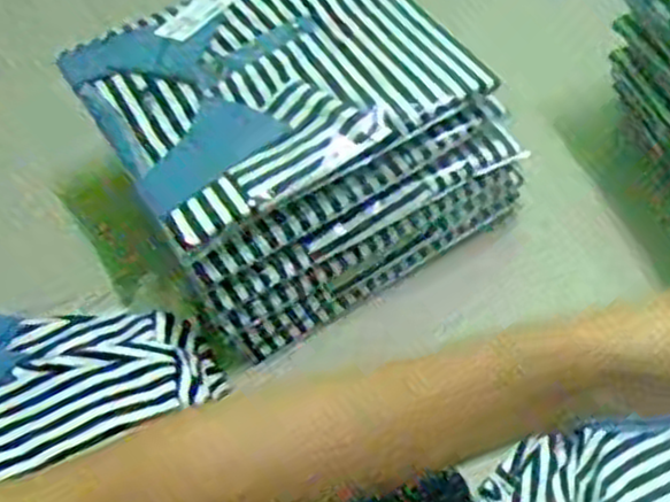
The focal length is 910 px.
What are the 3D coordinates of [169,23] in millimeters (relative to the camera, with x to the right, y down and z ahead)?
(-132, -186, 782)

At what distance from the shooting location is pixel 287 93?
0.703 m

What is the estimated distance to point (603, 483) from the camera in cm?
59.4

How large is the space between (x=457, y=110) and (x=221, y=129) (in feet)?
0.589

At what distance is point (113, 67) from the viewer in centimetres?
76.4

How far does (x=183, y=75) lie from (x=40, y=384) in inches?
10.23

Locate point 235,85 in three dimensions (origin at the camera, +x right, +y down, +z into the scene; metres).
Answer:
(-0.074, -0.127, 0.726)

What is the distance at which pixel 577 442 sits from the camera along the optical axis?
0.628 metres

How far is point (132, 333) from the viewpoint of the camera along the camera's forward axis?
2.319ft

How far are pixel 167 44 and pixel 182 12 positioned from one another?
1.38 inches

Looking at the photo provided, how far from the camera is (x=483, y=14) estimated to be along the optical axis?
1038 millimetres

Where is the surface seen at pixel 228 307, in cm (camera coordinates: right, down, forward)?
(-7.8, 4.3, 70.5)

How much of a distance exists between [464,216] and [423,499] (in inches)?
11.05

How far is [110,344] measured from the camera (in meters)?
0.705

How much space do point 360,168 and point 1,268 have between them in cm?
43.4

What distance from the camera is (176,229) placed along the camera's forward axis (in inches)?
26.18

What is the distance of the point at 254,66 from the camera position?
0.730 metres
